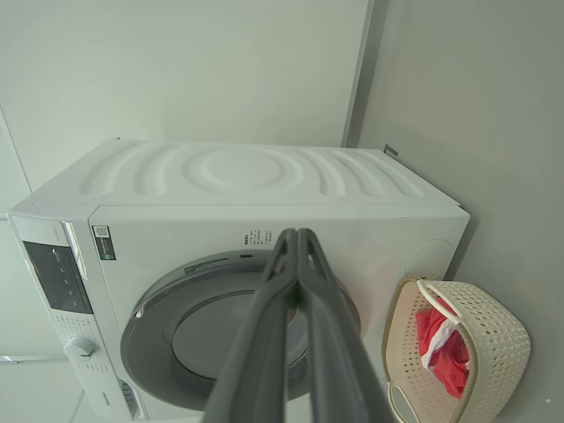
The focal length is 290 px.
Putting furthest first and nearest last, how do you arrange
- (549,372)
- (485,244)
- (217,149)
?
(217,149), (485,244), (549,372)

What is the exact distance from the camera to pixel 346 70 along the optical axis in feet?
3.076

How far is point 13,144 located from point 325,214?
1.021m

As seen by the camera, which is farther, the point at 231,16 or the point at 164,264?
the point at 231,16

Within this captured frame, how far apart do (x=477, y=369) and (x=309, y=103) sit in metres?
0.847

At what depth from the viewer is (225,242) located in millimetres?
465

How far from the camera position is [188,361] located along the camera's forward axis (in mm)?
557

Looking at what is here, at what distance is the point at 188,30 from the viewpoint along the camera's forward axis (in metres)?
0.819

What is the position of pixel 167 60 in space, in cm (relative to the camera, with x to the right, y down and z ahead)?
(-34.1, -44.8, 84.9)

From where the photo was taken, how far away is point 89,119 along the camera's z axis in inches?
35.17

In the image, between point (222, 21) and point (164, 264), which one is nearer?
point (164, 264)

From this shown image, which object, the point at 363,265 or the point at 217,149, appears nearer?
the point at 363,265

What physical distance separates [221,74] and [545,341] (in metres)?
0.976

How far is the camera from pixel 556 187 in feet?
1.347

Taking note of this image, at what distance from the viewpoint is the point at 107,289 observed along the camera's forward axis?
0.455m

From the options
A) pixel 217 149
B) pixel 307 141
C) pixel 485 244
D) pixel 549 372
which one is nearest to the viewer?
pixel 549 372

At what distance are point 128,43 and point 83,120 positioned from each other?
0.911 feet

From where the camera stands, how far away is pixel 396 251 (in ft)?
1.700

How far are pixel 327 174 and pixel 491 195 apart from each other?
12.43 inches

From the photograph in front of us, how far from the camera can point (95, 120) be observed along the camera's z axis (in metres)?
0.898

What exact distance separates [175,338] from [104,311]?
126 millimetres

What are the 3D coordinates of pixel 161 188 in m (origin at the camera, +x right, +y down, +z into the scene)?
(-0.213, -0.040, 0.513)

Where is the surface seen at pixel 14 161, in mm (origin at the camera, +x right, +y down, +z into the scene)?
(-860, -161, 907)
